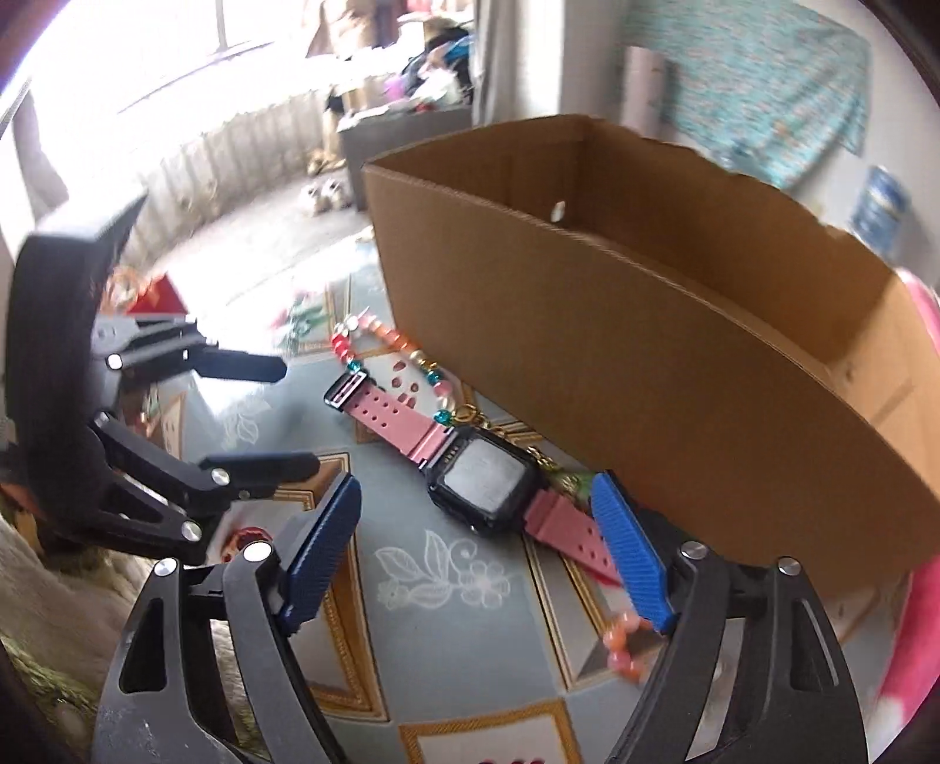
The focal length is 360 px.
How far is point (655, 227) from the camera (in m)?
0.247
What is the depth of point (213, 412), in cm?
17.6
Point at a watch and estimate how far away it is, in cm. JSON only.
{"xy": [484, 481], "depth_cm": 13.6}
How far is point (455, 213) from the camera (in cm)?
11.5
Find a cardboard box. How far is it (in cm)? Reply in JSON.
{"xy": [722, 282], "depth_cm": 23.0}
